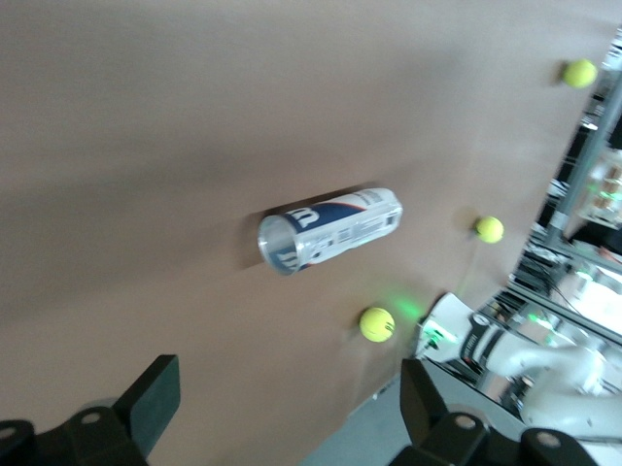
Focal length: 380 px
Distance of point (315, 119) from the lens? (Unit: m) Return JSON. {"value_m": 0.455}
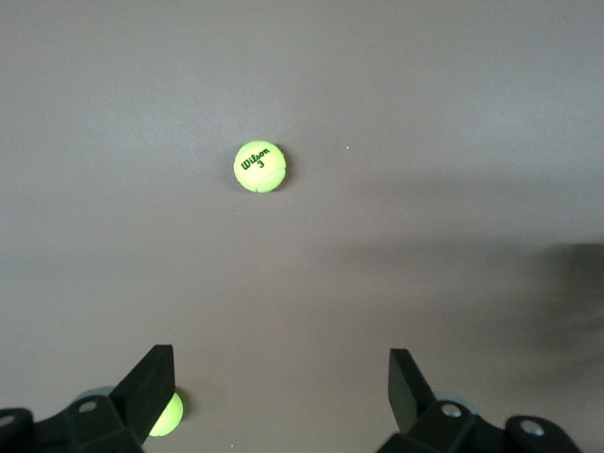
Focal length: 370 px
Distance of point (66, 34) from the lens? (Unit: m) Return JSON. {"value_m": 0.495}
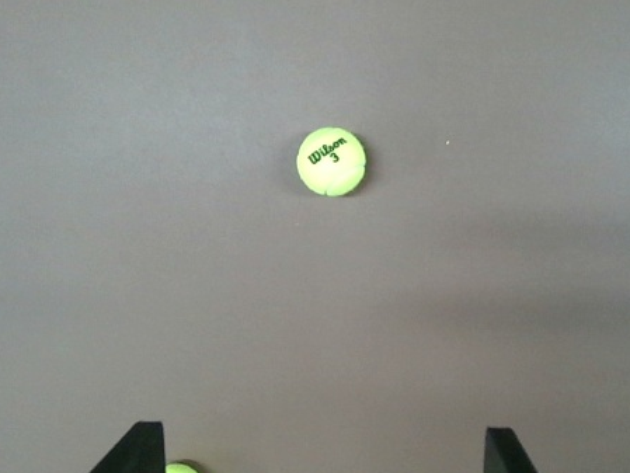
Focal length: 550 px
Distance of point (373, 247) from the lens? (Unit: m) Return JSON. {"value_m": 0.594}
